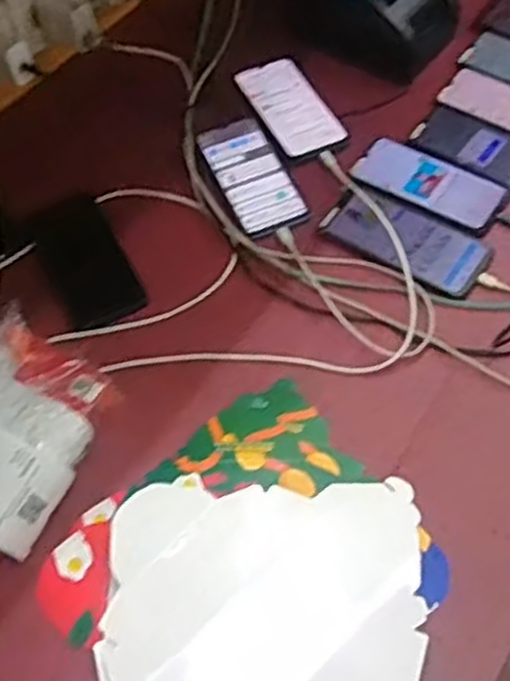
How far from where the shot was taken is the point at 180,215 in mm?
833

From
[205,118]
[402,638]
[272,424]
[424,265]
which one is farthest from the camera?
[205,118]

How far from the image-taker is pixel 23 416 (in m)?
0.638

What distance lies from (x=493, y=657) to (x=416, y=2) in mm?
733

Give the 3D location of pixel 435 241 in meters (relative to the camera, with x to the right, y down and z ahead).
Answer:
(0.187, -0.102, 0.797)

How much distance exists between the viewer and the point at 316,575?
2.036 ft

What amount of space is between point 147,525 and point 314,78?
597 mm

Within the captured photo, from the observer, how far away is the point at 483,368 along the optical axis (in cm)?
70.8

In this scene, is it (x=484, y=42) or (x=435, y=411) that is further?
(x=484, y=42)

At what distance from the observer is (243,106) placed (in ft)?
3.091

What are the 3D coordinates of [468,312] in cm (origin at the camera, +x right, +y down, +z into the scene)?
(20.9, -2.8, 74.9)

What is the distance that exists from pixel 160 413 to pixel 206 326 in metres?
0.097

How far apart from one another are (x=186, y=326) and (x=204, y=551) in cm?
22.4

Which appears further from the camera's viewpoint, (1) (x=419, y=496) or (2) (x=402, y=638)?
(1) (x=419, y=496)

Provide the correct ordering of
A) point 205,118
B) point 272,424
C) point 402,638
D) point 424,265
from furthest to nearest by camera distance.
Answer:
point 205,118 → point 424,265 → point 272,424 → point 402,638

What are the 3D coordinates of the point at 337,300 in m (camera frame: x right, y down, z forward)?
(0.080, -0.038, 0.751)

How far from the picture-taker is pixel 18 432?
63.2 cm

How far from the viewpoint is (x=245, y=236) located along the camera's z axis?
2.691 feet

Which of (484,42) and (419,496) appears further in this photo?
(484,42)

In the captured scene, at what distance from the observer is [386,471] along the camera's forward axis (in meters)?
0.654

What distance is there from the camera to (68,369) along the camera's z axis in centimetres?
67.2

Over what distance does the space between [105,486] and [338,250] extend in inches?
13.01

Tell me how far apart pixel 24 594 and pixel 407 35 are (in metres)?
0.731
